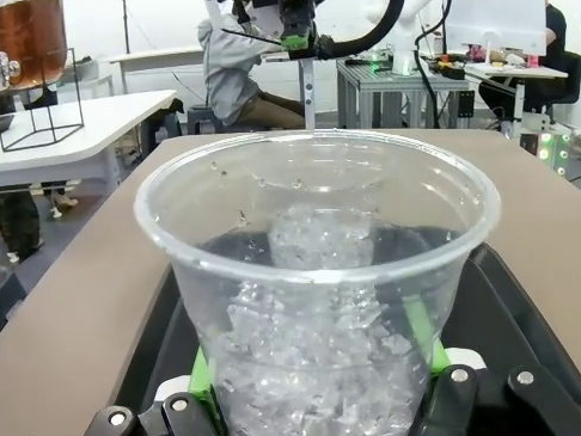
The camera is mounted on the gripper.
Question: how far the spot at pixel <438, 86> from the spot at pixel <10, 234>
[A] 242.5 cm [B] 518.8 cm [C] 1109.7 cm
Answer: [A]

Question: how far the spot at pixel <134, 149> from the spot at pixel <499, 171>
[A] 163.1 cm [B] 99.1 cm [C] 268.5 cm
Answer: [C]

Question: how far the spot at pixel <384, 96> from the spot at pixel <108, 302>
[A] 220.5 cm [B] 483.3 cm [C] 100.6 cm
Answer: [A]

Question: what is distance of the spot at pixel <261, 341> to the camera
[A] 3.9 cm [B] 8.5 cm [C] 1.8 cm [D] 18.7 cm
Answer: [B]

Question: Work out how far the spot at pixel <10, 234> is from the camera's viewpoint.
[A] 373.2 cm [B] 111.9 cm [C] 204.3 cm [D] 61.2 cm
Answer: [C]

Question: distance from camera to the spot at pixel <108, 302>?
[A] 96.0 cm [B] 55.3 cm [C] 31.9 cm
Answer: [C]

